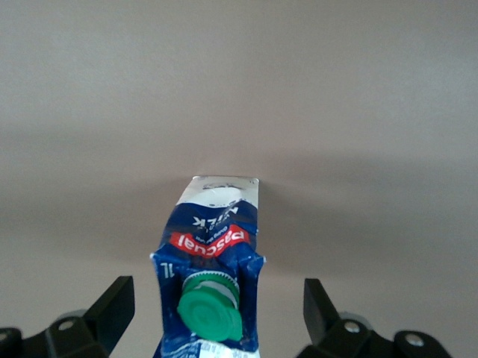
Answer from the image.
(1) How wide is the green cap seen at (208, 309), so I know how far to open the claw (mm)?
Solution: 31 mm
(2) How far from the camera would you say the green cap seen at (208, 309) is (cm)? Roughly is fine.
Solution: 14 cm
